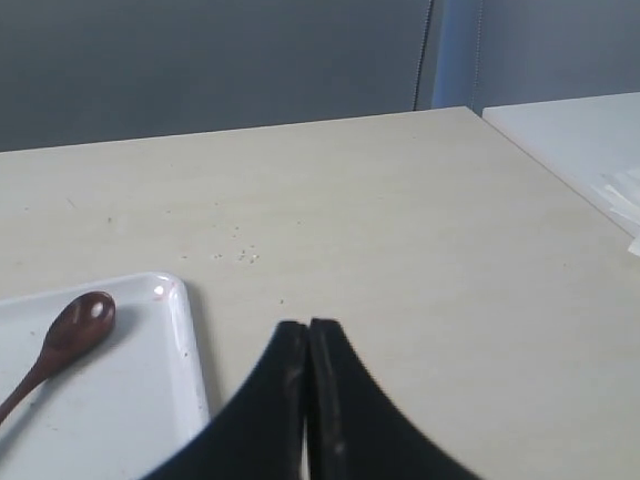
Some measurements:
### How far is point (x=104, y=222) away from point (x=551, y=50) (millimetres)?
776 millimetres.

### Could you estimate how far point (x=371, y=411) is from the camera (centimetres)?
8.2 centimetres.

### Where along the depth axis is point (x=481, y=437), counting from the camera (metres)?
0.318 metres.

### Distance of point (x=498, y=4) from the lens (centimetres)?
93.9 centimetres.

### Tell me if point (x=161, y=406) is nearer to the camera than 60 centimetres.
Yes.

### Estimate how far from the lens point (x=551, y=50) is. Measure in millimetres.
912 millimetres.

